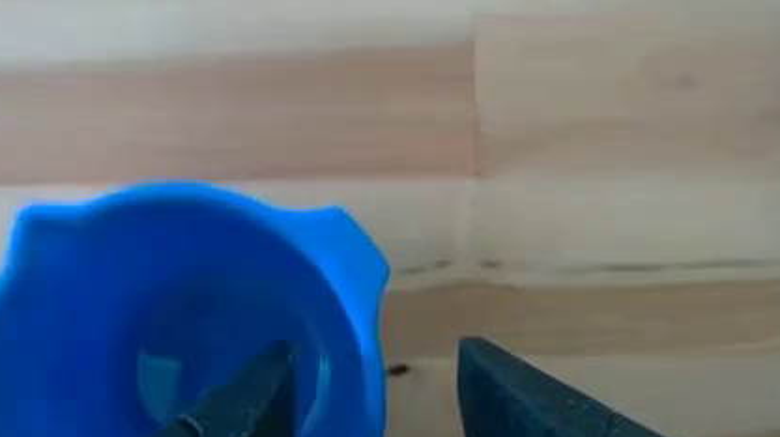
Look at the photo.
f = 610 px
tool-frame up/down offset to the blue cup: Up by 4mm.
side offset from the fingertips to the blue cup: Left by 48mm.
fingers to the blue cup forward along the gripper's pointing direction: 32mm.
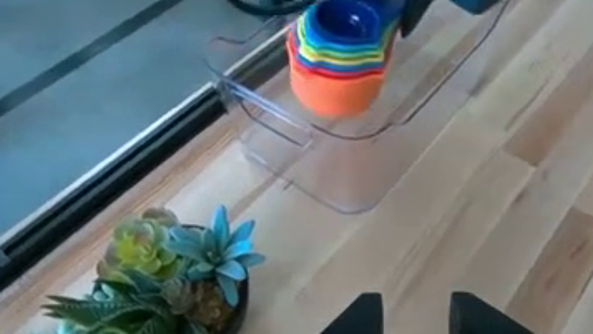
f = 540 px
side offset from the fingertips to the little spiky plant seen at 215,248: Left by 109mm.
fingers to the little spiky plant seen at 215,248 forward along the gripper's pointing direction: 215mm.
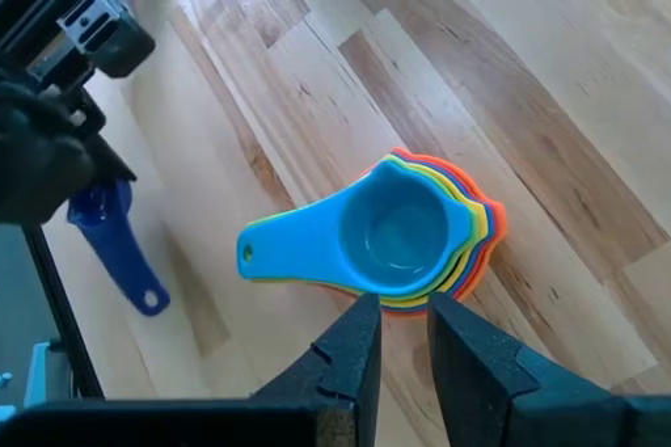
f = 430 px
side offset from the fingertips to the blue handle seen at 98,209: Left by 205mm.
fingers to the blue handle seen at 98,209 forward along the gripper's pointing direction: 194mm.
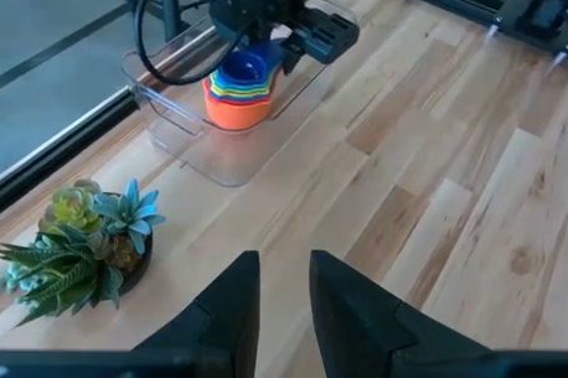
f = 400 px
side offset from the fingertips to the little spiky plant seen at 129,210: Left by 113mm.
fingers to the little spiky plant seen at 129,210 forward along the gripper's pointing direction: 217mm.
